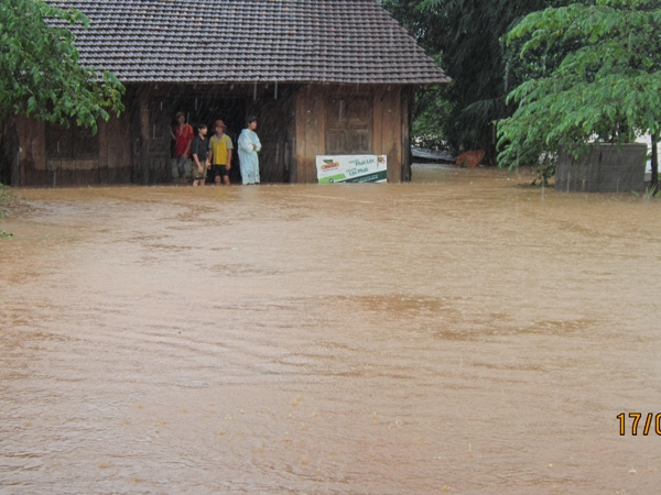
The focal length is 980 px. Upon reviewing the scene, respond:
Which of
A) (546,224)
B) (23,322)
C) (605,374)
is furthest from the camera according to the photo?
(546,224)

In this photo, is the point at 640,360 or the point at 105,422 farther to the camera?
the point at 640,360

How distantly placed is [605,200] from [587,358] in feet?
34.9

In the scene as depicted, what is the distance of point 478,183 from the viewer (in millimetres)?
21542

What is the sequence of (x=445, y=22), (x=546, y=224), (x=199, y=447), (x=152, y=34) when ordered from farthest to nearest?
(x=445, y=22), (x=152, y=34), (x=546, y=224), (x=199, y=447)

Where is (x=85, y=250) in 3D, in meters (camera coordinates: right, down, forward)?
(-2.63, 0.03, 10.60)

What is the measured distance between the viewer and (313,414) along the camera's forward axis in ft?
17.2

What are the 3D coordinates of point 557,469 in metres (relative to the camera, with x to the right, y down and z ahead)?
(1.05, 1.02, 4.48)

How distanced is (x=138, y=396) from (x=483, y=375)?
2025mm

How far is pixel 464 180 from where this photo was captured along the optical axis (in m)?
22.3

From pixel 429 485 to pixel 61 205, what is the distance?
12.3 m

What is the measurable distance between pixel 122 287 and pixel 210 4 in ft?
46.9

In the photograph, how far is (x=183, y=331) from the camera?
22.9 ft

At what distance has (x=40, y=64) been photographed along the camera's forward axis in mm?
13280

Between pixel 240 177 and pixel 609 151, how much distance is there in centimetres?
854

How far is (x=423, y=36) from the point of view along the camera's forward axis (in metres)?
30.4

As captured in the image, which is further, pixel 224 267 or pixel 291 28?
pixel 291 28

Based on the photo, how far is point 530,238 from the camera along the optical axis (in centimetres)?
1165

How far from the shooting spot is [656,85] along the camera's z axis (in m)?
15.4

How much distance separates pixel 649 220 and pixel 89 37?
39.2 ft

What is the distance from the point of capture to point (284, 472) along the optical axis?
4478 millimetres

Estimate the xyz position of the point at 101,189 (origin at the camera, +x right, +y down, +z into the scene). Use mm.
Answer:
(-4356, -1103, 18799)

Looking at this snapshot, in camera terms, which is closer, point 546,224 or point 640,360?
point 640,360
